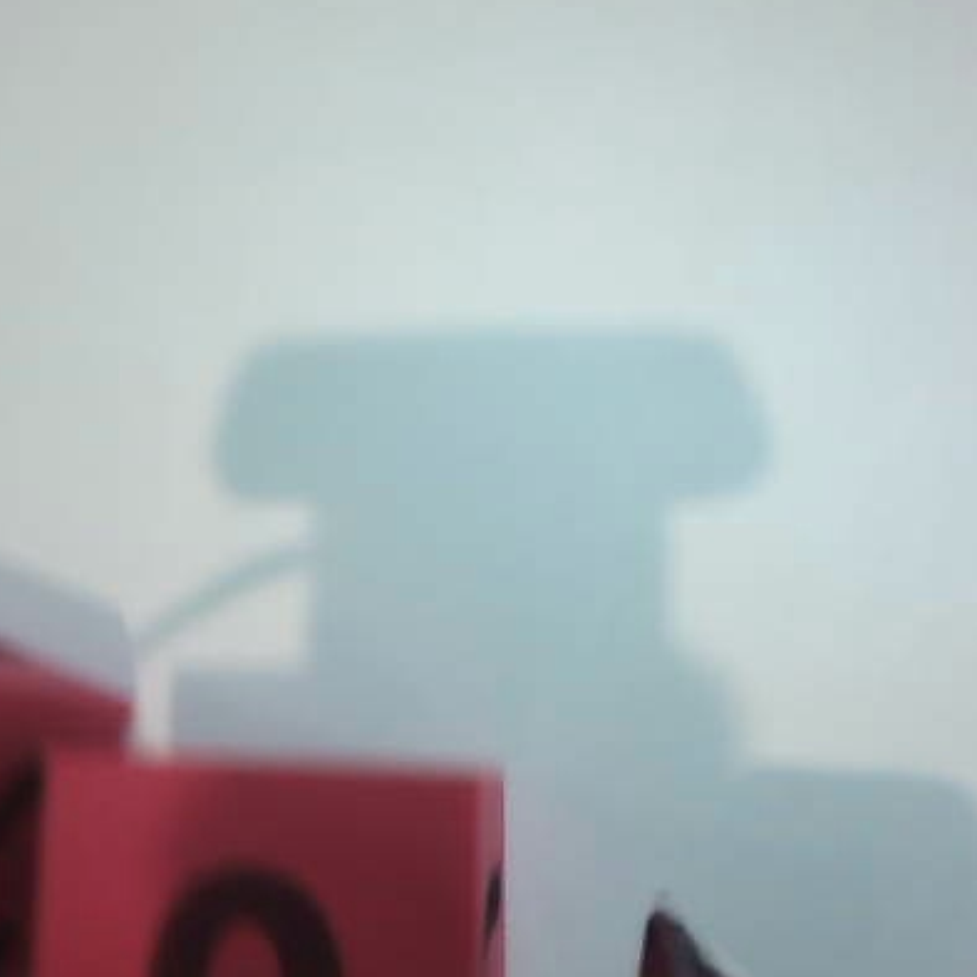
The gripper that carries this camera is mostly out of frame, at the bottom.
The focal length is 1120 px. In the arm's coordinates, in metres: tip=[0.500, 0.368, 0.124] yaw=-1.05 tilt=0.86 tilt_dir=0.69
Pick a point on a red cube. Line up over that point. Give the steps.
Red cube: pixel (259, 931)
Going straight down, the gripper lands at: (300, 919)
Gap right in the picture ≈ -0.005 m
Gap up in the picture ≈ -0.002 m
Picture right, in the arm's axes = (cos(yaw), sin(yaw)) = (cos(-1.05), sin(-1.05)) = (0.498, -0.867)
Picture up, in the arm's axes = (-sin(yaw), cos(yaw)) = (0.867, 0.498)
Move = gap right × picture right + gap up × picture up = -0.005 × (0.498, -0.867) + (-0.002) × (0.867, 0.498) = (-0.004, 0.003) m
Target = tip + move = (0.500, 0.368) + (-0.004, 0.003) = (0.496, 0.371) m
Distance to move = √((-0.004)² + 0.003²) = 0.005 m
Lined up to begin with (within 0.02 m)? 0.005 < 0.02, so yes
